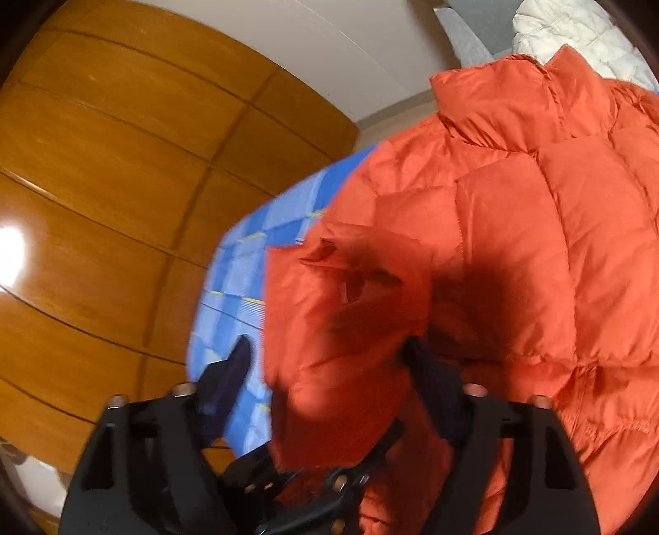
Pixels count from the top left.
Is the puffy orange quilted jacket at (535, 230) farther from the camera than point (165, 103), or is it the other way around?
Looks like point (165, 103).

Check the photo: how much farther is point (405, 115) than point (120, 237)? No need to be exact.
20 inches behind.

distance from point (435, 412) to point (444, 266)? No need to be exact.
Roughly 4 inches in a straight line.

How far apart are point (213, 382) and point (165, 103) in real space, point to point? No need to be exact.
That's roughly 48 inches.

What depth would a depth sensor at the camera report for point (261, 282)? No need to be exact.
Looks like 19 inches.

